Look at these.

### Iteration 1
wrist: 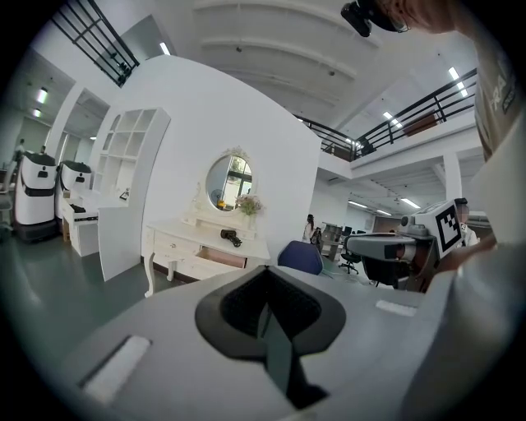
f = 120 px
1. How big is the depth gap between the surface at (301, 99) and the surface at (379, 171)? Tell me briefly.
Something like 1516 mm.

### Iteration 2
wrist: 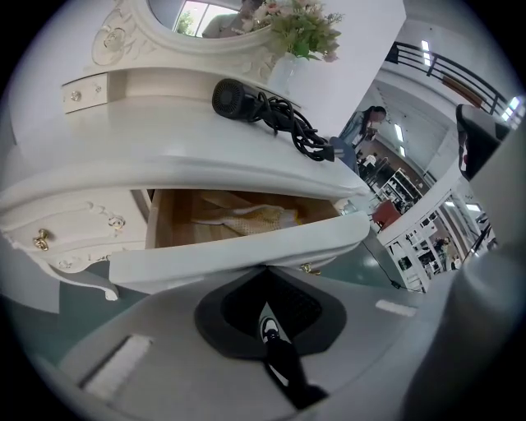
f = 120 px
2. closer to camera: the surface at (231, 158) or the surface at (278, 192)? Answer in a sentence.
The surface at (231, 158) is closer.
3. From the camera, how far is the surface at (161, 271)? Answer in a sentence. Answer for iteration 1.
It's 1133 mm away.
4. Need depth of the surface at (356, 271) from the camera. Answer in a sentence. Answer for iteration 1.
The camera is 3161 mm from the surface at (356, 271).
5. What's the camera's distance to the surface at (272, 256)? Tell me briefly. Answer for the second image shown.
103 mm from the camera.
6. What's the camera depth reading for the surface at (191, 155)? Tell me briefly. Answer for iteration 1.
About 1120 mm from the camera.
